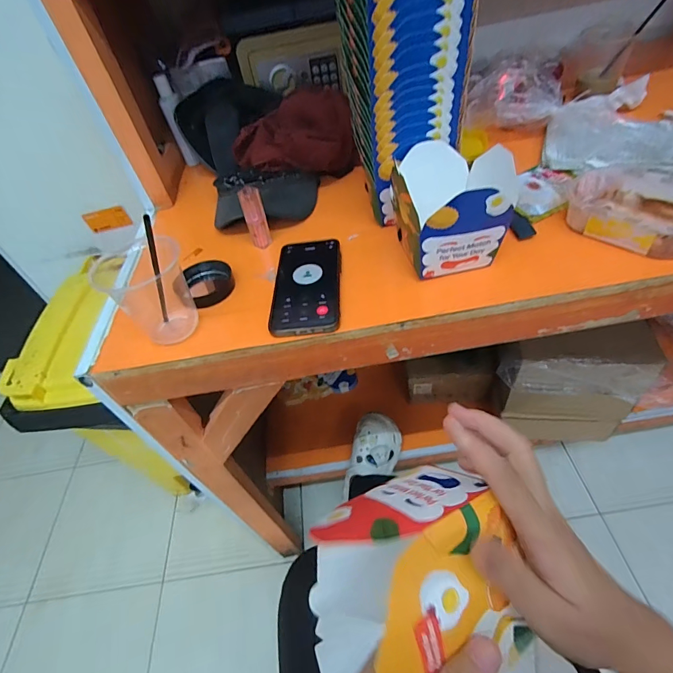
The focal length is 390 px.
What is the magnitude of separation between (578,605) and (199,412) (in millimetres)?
482

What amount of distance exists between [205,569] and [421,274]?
1.042m

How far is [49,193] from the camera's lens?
3.281 ft

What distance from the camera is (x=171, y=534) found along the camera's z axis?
1139mm

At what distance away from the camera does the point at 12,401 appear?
75.8 cm

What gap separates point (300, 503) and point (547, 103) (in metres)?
1.085

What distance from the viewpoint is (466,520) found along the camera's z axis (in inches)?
8.69

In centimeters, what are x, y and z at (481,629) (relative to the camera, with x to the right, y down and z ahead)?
(7.9, 15.9, 21.2)

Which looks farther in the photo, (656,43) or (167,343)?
(656,43)

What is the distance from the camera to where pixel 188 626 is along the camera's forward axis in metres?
0.991

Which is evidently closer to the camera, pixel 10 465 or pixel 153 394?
pixel 153 394

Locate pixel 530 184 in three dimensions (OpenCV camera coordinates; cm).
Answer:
(26.5, -20.8, 53.3)

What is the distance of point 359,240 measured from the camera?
1.753 ft

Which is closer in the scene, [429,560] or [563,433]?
[429,560]

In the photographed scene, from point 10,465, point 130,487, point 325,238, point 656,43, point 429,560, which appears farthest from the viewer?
point 10,465

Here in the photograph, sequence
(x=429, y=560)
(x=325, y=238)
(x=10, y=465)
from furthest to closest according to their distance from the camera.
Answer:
(x=10, y=465) > (x=325, y=238) > (x=429, y=560)

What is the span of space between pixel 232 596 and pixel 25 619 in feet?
1.867

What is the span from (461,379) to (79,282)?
95.0cm

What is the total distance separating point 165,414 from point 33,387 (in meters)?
0.415

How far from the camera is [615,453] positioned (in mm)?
1209

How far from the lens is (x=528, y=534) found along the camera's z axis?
22.0 cm

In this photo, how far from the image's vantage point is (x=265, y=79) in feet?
2.249

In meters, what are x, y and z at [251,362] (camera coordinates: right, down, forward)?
(-0.094, 0.029, 0.432)
